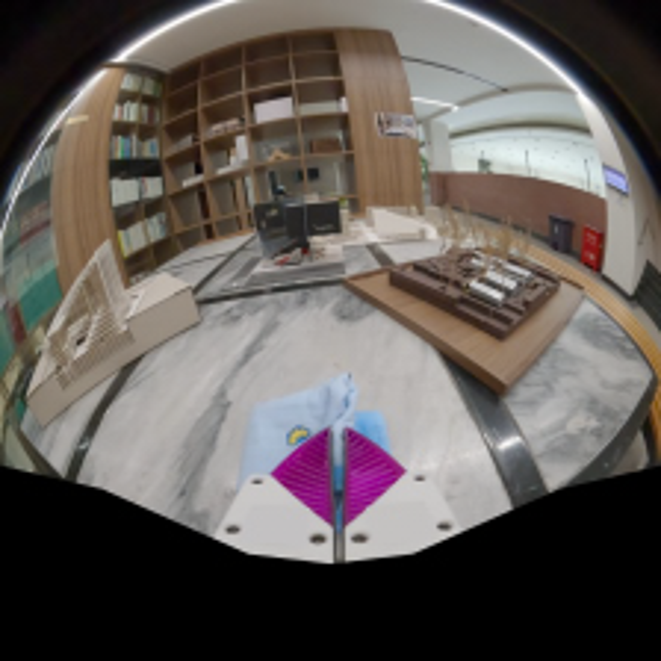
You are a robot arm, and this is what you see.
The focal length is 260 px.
Estimate how far from the lens the grey-white marbled table near <193, 414> is. Use cm. Format: JSON
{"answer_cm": 30}
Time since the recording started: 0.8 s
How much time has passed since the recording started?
0.8 s
Give an estimate of the distance between the grey-white marbled table near <193, 414> and the tall wooden bookshelf near <252, 125>. Use cm. Format: JSON
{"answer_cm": 294}
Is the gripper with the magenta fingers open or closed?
The gripper is closed, or very nearly so.
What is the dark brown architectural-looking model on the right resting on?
It is resting on a flat wooden board.
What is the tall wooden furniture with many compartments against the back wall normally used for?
Storing and displaying books
